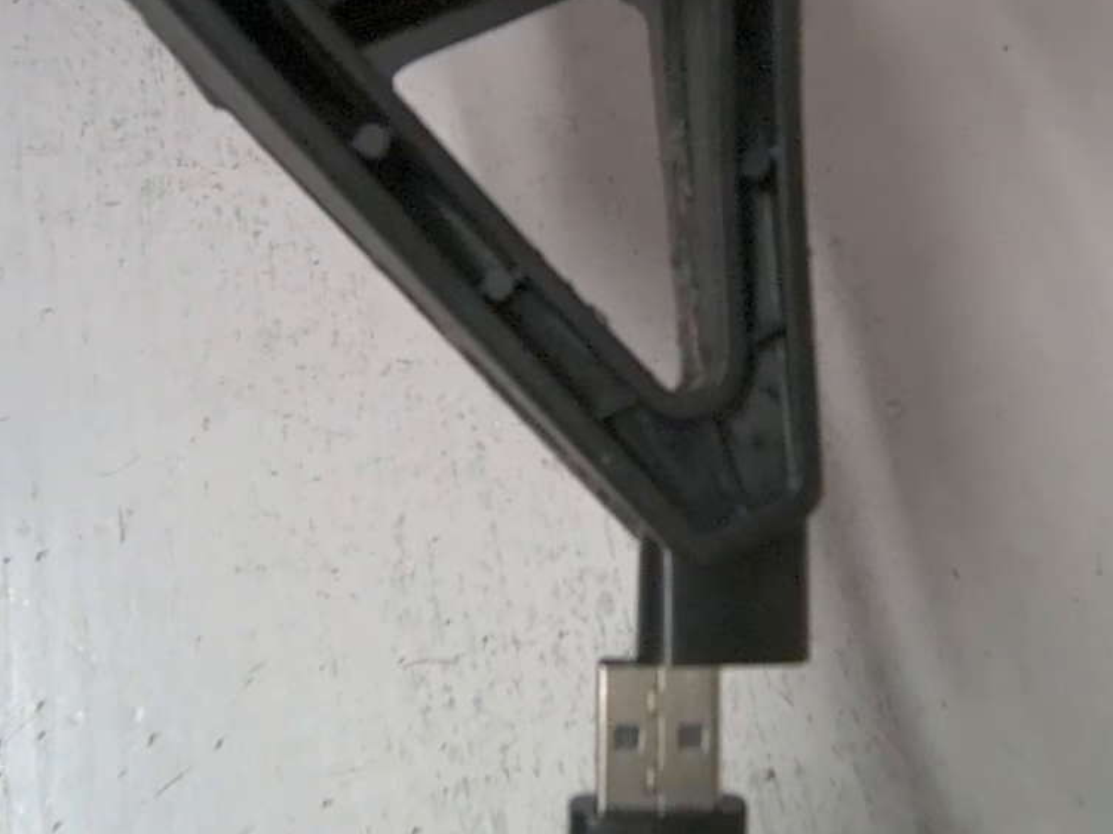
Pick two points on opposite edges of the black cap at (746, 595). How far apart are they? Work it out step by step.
Real size ≈ 1.7 cm
Edge pixels: (637, 598), (808, 594)
Apparent size = √((808 − 637)² + (598 − 594)²) = 171 px
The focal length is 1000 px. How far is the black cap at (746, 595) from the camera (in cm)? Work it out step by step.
Distance from the camera = focal length × real size ÷ apparent size = 1000 × 1.7 ÷ 171 = 9.9 cm
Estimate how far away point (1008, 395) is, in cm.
21.5
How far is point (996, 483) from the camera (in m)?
0.206
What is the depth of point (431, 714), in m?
0.173
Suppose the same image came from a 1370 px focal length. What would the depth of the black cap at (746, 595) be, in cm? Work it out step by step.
Distance from the camera = focal length × real size ÷ apparent size = 1370 × 1.7 ÷ 171 = 13.6 cm
